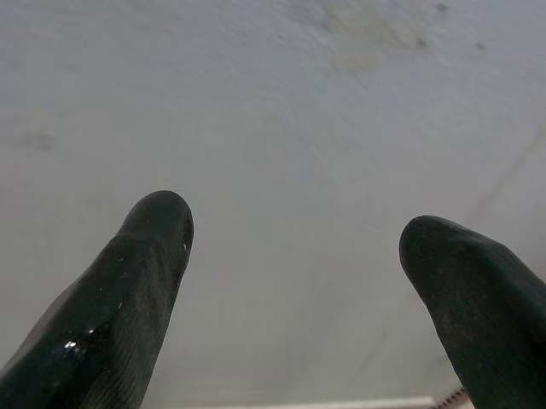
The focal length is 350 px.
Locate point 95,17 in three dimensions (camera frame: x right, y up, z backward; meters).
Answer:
(-0.126, 0.132, -0.242)

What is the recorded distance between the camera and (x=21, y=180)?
12.57 inches

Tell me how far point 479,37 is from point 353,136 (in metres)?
0.132

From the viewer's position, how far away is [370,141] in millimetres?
346

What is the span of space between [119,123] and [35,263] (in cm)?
21.4

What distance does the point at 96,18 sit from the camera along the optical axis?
9.53 inches

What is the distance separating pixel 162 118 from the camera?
299mm

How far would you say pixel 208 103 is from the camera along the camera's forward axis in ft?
0.971

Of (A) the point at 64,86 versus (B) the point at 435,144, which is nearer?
(A) the point at 64,86

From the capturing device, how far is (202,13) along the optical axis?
9.90 inches

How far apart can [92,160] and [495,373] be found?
33.3 centimetres

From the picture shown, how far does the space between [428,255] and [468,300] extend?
0.059 feet

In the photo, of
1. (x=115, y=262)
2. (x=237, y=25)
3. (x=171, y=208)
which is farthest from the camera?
(x=237, y=25)

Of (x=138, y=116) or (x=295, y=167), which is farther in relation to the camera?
(x=295, y=167)

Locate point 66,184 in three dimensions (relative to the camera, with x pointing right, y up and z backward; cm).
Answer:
(-19.8, 2.0, -32.9)

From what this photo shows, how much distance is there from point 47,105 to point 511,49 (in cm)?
39.7

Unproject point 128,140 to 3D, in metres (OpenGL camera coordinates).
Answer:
(-0.130, 0.058, -0.307)

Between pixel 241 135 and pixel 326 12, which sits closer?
pixel 326 12

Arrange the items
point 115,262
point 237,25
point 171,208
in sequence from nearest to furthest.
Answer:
1. point 115,262
2. point 171,208
3. point 237,25

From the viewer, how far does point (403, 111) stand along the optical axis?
330 mm

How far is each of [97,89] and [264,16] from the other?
0.143 meters

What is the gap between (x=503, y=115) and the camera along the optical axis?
0.352 meters

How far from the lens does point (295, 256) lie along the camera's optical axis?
0.443 metres
